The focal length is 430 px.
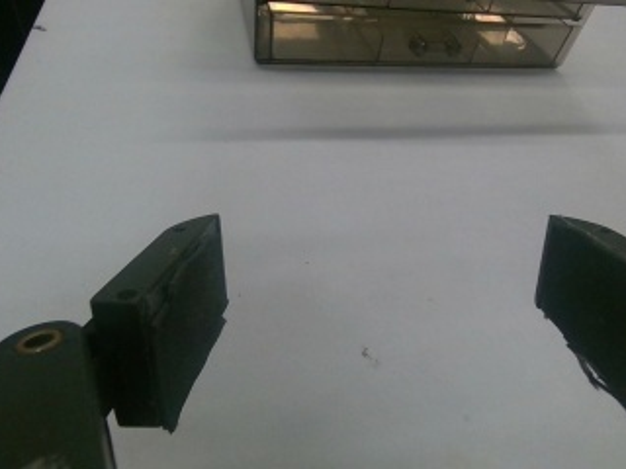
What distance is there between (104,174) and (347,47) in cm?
16.7

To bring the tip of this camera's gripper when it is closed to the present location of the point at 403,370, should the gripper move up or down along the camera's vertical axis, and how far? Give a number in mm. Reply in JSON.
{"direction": "down", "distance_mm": 47}

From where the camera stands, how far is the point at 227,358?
148mm

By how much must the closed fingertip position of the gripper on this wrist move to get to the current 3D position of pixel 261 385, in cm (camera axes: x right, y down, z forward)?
(-3.4, 4.8, 3.2)

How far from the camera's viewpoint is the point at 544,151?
9.82 inches

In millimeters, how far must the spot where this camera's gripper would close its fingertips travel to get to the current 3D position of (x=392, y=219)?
91

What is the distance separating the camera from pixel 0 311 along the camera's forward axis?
152 mm

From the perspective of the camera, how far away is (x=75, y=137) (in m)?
0.216

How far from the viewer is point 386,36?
0.272 metres

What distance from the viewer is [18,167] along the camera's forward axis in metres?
0.199

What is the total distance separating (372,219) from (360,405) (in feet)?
0.285

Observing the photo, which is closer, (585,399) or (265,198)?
(585,399)

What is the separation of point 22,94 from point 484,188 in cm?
25.1

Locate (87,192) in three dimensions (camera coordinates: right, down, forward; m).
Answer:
(-0.099, -0.019, 0.193)

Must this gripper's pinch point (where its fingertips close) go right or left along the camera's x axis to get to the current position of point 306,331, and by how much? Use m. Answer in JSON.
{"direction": "left", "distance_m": 0.019}

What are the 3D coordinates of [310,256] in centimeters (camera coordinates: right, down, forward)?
(-0.1, 1.0, 18.0)

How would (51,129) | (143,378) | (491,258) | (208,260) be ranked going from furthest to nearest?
(51,129)
(491,258)
(208,260)
(143,378)

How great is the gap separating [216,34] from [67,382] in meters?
0.290

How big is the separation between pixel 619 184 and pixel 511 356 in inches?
5.88

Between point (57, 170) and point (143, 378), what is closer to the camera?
point (143, 378)

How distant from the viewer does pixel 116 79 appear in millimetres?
252

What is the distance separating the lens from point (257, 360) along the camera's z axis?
0.486 ft

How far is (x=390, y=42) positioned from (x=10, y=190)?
22.7 cm

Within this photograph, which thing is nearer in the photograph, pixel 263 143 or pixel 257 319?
pixel 257 319

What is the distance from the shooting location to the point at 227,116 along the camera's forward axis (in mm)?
239

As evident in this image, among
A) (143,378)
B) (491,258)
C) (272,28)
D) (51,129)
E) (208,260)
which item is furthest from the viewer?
(272,28)

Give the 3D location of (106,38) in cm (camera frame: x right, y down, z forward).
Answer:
(-13.3, -12.7, 28.1)
